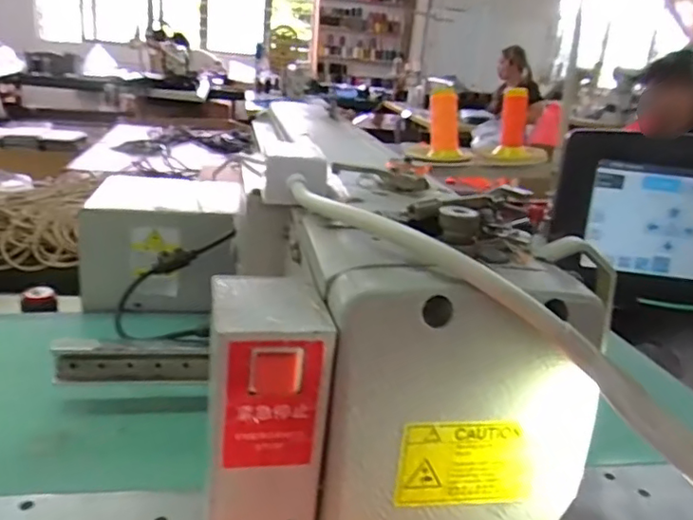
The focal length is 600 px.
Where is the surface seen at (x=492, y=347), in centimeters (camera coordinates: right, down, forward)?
(5.6, 3.4, 23.0)

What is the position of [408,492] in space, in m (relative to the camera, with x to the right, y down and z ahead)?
(0.025, 0.093, 0.238)

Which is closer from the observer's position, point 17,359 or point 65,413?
point 65,413

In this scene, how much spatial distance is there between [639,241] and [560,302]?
28.5 centimetres

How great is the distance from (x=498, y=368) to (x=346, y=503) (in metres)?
0.080

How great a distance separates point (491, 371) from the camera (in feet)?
0.767

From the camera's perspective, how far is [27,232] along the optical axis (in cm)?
102.5

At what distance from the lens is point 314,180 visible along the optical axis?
34.9cm

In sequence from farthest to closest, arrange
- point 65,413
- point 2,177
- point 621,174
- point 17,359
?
point 2,177
point 17,359
point 65,413
point 621,174

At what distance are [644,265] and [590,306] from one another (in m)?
0.272

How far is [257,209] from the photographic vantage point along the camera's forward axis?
361mm

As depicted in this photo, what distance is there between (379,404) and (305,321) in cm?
4.2

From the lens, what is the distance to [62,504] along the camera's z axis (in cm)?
43.8

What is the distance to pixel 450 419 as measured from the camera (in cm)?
23.4

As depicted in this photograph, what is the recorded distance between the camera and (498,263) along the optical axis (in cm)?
25.5

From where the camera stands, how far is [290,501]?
0.242 metres

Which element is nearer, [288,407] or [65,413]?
[288,407]

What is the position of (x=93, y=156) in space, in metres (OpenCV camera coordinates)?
(-0.706, -0.290, 1.667)

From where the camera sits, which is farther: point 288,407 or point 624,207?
point 624,207

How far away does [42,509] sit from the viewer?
17.04 inches

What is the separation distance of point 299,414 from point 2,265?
3.126 feet

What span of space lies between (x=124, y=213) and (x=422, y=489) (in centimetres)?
55.5

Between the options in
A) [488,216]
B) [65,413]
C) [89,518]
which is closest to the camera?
[488,216]
